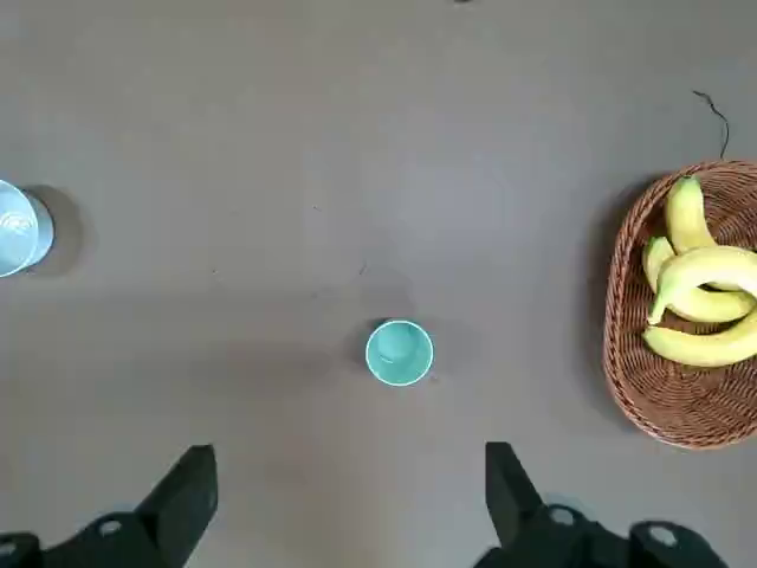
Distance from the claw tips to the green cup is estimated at 44.7 centimeters.
